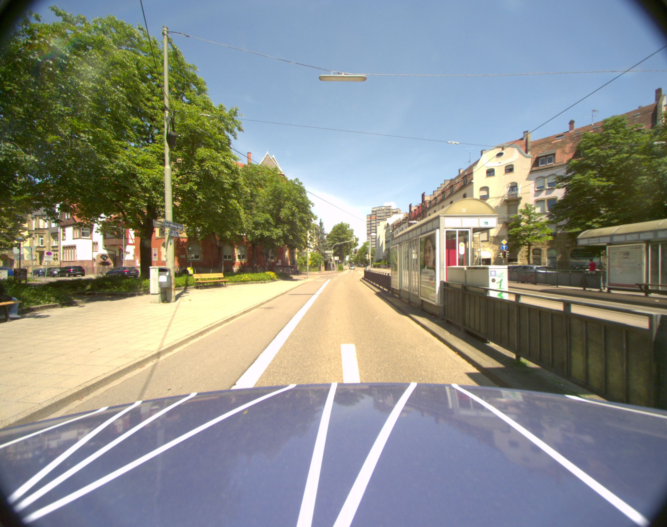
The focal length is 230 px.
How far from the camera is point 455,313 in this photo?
4.93 m

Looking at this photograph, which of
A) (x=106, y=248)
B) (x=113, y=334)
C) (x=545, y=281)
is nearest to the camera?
(x=113, y=334)

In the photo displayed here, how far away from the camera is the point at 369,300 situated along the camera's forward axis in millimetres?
10555

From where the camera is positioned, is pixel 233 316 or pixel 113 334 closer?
pixel 113 334

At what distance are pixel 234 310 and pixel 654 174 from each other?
26.2 m

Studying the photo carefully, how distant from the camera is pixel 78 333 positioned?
17.4ft

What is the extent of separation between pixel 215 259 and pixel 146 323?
99.2ft

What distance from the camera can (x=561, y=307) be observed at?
345 inches

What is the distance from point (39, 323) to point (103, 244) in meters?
48.4

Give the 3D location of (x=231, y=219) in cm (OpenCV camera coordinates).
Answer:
(-690, -314, 1566)

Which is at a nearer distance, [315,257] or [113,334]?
[113,334]

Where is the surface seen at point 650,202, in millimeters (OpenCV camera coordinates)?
(20204, -4038, 14996)

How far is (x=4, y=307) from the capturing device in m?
5.43

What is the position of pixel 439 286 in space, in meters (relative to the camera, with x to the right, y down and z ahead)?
(2.52, 0.48, 5.63)

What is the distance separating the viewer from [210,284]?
14.4 meters

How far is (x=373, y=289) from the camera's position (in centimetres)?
1447

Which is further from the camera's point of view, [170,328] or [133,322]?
[133,322]

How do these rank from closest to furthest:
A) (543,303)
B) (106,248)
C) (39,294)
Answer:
1. (39,294)
2. (543,303)
3. (106,248)

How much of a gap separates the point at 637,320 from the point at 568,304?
275cm

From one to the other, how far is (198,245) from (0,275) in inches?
641

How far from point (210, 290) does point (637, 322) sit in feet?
56.2

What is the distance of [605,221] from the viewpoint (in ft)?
65.3

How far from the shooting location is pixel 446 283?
18.2 ft
